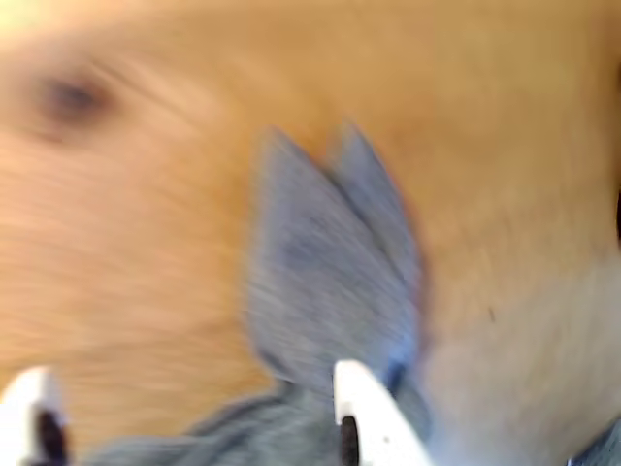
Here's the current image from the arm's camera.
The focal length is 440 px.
If I'm looking through this camera, how far away is the spot at pixel column 348, row 142 (centimeters)? Return JSON.
=> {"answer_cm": 18.7}
What's the camera depth reading for the knot at column 69, row 96 (centimeters)? Return JSON.
=> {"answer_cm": 15.8}
camera to the spot at pixel column 178, row 355 distance pls
Report lengths in centimeters. Return JSON.
=> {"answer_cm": 17.7}
Please report the distance between the lens and the spot at pixel column 534, row 214. Report lengths in centimeters. Return JSON.
=> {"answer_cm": 22.3}
Compute the norm of the vector from the spot at pixel column 76, row 376 to the knot at column 69, row 96. Report lengths in centimeters. Return JSON.
=> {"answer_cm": 12.2}
From the camera, how far is the spot at pixel column 234, row 120 (centimeters)? Return JSON.
=> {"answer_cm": 17.9}
